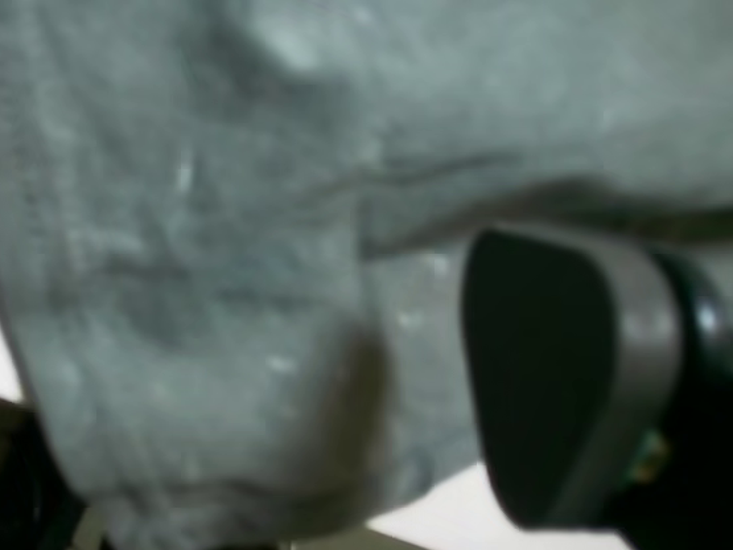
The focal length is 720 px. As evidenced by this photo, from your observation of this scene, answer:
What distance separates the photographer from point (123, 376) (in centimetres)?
11.9

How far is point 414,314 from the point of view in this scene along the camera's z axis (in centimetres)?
14.2

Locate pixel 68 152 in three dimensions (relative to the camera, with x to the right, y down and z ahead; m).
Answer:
(-0.046, -0.019, 0.106)

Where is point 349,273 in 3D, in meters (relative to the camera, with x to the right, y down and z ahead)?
(-0.004, 0.000, 0.135)

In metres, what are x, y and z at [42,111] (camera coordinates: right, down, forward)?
(-0.049, -0.025, 0.103)

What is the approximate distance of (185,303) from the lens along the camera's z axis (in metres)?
0.122

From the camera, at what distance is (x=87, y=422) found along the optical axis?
0.380 feet

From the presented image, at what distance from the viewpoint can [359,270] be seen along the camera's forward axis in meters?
0.136

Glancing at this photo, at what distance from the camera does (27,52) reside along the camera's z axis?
0.101 meters

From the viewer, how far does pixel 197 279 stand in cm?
12.2

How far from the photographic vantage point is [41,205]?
0.106 metres

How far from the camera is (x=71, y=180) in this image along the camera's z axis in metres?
0.107
